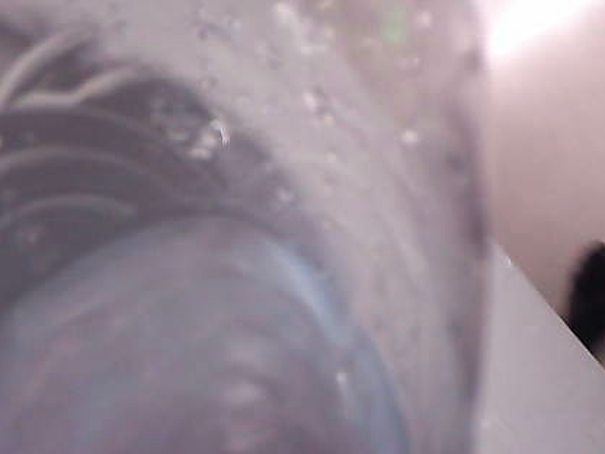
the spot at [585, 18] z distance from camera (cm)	288.5
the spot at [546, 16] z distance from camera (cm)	264.0
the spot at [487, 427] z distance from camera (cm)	32.1
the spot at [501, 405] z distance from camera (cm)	33.4
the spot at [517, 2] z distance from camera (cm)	253.6
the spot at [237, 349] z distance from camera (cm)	25.1
